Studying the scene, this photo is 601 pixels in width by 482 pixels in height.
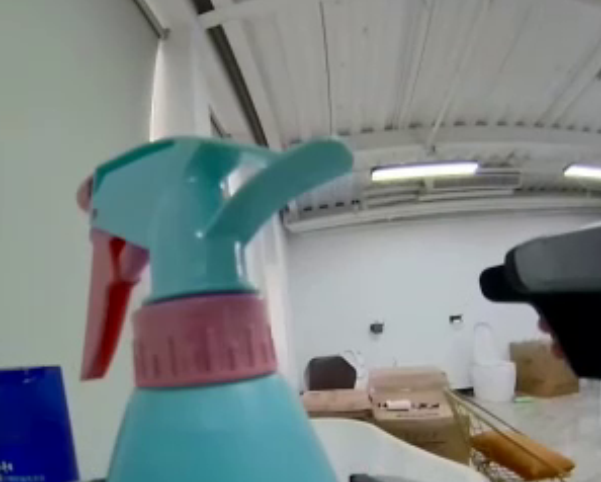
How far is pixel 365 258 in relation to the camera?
12.697 ft

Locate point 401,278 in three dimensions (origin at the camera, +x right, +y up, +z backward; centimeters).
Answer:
(123.2, -41.5, -377.5)

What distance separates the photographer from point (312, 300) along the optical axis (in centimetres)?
372.6

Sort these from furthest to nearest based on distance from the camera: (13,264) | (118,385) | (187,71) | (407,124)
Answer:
1. (407,124)
2. (187,71)
3. (118,385)
4. (13,264)

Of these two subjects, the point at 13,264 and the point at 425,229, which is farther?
the point at 425,229

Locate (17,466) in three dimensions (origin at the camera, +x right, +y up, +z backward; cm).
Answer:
(-12.8, -9.6, -7.4)

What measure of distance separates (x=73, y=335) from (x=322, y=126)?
2.715m

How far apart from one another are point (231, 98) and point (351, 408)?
2068 millimetres

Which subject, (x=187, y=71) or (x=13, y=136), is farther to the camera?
(x=187, y=71)

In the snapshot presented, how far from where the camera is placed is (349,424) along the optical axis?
4.141 feet

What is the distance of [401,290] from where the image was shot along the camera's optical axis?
146.72 inches

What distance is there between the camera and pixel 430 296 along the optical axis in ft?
12.132

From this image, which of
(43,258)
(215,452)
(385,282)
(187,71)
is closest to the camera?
(215,452)

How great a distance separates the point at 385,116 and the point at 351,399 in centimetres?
236.0

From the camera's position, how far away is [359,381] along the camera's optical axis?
2.184 m

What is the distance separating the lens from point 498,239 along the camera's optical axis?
12.735 ft

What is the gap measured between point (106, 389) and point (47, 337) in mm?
222

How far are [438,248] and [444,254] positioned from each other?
104mm

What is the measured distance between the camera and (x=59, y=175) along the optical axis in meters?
0.610

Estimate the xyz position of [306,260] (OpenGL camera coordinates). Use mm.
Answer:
(79, -234, -3900)

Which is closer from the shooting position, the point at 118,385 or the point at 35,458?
the point at 35,458

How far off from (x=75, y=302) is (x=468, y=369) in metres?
4.069

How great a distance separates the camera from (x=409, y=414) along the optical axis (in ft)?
4.813
